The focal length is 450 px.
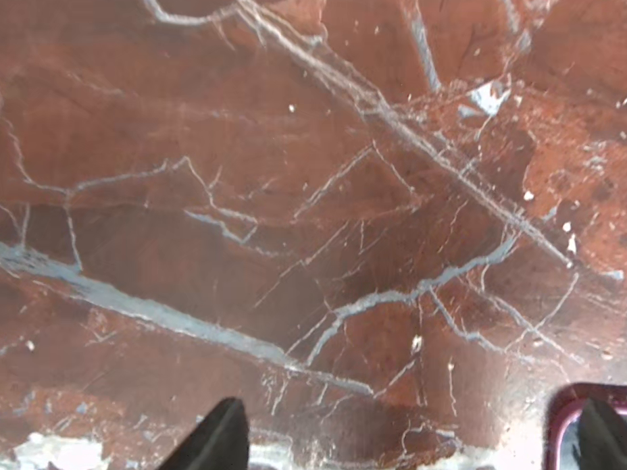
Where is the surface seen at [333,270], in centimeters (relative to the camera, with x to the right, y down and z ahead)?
(0.8, 1.0, 15.7)

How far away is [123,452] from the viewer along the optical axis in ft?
0.600

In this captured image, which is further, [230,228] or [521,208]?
[230,228]

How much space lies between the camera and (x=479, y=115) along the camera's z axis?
0.138 m

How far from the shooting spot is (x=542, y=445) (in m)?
0.145

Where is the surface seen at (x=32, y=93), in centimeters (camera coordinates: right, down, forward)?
(-9.4, -4.8, 17.7)

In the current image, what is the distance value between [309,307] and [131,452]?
0.252 ft

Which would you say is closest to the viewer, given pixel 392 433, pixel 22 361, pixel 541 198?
pixel 541 198

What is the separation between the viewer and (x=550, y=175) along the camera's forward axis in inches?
5.27

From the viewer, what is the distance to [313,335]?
0.528 ft

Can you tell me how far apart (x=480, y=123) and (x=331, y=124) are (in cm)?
4.9

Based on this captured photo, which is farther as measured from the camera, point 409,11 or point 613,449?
point 409,11

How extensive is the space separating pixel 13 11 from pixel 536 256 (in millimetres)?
195

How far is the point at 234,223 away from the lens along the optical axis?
164 millimetres

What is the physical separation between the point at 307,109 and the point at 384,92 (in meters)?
0.027

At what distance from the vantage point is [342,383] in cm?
16.0

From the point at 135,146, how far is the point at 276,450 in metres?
0.107

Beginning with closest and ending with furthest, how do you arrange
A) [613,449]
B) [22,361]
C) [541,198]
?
[613,449] → [541,198] → [22,361]

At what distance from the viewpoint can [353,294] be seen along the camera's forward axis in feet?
0.511

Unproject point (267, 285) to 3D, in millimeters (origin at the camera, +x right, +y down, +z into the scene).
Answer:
(-13, 15, 163)

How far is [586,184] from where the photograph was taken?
13.1 centimetres

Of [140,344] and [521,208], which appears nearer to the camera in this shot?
[521,208]

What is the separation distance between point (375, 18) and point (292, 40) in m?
0.029
